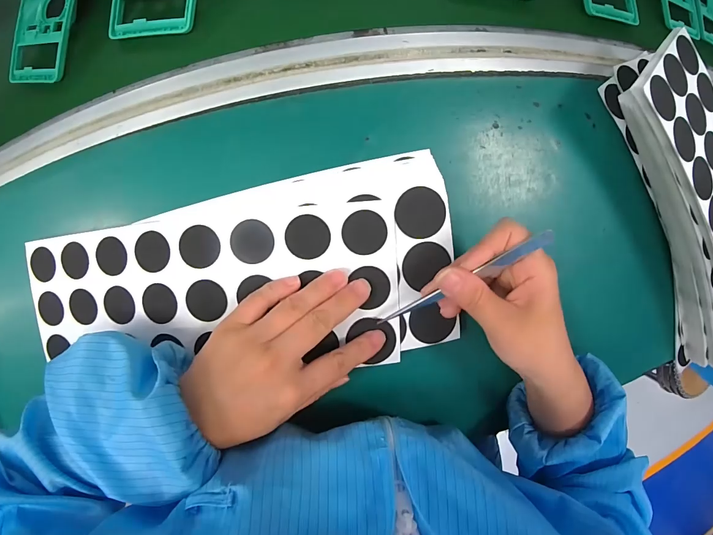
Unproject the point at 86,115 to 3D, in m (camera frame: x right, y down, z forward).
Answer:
(-0.222, -0.128, 0.234)

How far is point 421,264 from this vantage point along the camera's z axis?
0.834ft

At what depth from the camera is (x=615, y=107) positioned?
0.851 feet

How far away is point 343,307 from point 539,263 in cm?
12.4

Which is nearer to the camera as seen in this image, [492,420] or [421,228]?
[421,228]

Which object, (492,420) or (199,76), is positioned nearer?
(199,76)

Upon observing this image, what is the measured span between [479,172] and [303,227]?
13.5 centimetres

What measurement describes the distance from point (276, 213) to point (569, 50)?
29.4 centimetres

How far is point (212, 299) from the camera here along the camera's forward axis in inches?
9.67

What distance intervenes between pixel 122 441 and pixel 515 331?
0.792ft

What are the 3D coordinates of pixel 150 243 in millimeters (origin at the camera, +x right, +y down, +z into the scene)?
(-144, -17, 236)

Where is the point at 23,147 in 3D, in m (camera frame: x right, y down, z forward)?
(-0.302, -0.112, 0.230)

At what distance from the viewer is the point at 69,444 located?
0.165 metres

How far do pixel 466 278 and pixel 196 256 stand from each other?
0.576ft

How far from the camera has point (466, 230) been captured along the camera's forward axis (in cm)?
26.7

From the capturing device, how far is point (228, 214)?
0.790 ft

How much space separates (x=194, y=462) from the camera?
0.584 ft

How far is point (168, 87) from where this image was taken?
0.237 meters

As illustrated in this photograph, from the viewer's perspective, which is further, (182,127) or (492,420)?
(492,420)

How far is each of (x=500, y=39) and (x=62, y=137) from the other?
37.9cm

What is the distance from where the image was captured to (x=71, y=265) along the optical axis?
0.765 ft
